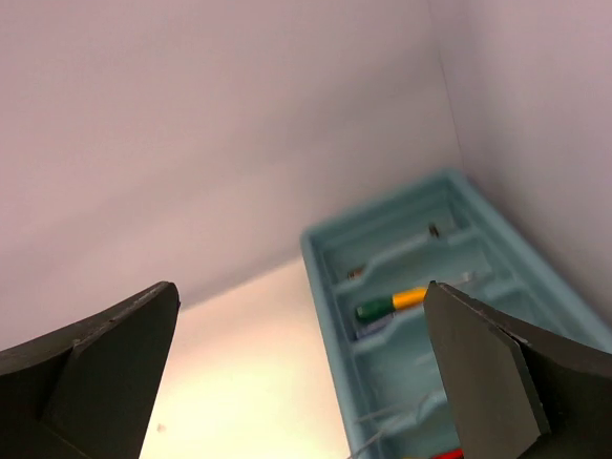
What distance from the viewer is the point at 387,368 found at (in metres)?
0.572

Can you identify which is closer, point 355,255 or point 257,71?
point 257,71

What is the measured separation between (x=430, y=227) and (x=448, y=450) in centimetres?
38.0

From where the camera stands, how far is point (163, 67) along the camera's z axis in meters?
0.630

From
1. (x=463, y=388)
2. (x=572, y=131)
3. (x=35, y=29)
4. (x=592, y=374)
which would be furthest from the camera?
(x=35, y=29)

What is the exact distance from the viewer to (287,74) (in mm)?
666

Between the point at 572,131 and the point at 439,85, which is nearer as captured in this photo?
the point at 572,131

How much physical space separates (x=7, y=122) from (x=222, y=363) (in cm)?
52.5

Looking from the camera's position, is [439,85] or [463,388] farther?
[439,85]

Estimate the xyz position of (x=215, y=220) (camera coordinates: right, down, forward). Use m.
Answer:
(-0.174, -0.018, 0.797)

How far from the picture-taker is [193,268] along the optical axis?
854 mm

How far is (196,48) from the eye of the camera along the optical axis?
624mm

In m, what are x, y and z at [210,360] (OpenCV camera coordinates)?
(-0.173, 0.238, 0.743)

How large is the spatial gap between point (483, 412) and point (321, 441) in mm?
515

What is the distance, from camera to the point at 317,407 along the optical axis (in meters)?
0.594

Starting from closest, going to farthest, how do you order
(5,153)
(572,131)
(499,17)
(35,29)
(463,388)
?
(463,388), (572,131), (499,17), (35,29), (5,153)

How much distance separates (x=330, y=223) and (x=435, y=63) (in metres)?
0.322

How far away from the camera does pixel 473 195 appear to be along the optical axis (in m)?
0.646

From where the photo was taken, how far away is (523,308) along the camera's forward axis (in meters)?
0.552

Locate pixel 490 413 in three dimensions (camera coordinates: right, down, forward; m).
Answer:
(0.044, 0.043, 0.097)

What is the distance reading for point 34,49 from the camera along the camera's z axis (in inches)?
23.16

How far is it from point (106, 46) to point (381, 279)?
1.796 feet

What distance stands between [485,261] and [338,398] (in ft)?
1.047
